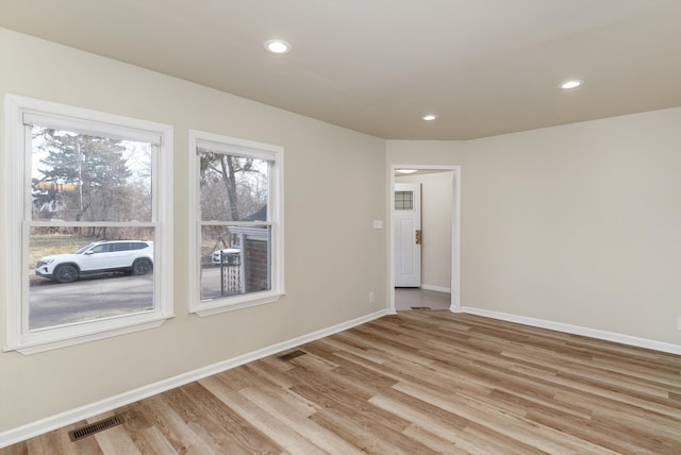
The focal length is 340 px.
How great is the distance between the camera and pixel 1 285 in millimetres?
2066

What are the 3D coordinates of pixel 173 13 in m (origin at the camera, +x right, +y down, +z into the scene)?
(-0.95, -1.23, 1.92)

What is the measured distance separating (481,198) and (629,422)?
3095mm

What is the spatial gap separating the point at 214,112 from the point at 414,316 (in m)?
3.71

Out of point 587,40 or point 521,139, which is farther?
point 521,139

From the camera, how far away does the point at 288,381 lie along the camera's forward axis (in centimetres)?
288

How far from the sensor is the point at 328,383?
2854 mm

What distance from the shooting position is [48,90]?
2211 millimetres

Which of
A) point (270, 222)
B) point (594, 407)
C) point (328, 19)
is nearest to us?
point (328, 19)

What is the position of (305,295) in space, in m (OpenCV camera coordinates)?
(-0.39, 0.77, 3.83)

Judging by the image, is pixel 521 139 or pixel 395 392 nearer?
pixel 395 392

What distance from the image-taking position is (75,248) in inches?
93.8

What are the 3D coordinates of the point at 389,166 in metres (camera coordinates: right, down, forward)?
(0.73, -0.90, 4.94)

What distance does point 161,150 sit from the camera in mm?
2748

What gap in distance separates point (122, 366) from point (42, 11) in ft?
7.69

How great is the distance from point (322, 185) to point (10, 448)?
324cm

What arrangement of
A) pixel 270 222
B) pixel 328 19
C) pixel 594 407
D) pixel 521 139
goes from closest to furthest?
pixel 328 19, pixel 594 407, pixel 270 222, pixel 521 139

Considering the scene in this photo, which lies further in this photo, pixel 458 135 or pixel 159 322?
pixel 458 135

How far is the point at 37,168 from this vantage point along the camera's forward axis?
2.23 meters

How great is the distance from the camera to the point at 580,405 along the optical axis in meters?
2.51

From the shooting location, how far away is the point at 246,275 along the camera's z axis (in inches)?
133

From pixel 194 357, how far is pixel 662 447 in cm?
336

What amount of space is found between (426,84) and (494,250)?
9.23 feet
